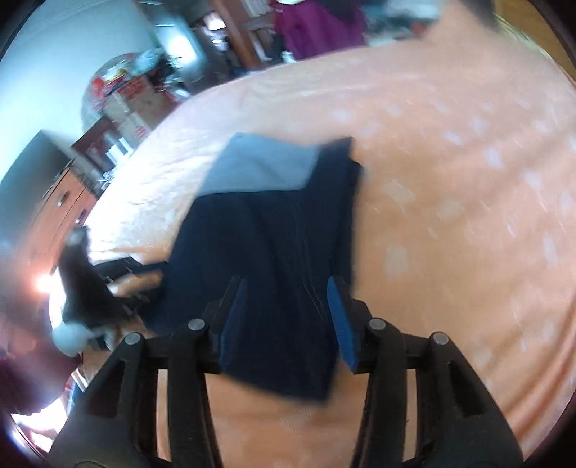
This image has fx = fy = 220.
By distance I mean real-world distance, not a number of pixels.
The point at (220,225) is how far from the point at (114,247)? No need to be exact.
15in
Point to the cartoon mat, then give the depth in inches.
Cartoon mat not found
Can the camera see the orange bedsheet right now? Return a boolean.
True
